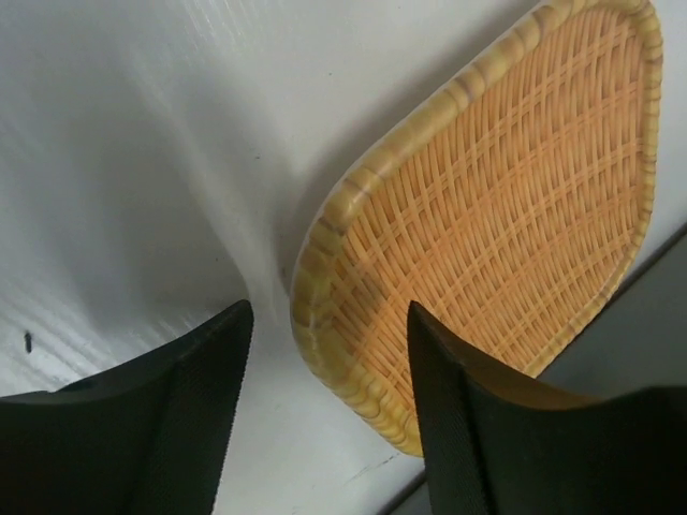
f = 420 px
How far does the TCP still need to travel forward to reach the level of the round woven plate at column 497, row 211?
5.5 centimetres.

With respect to the gripper, is the round woven plate located on the left or on the right?
Right.

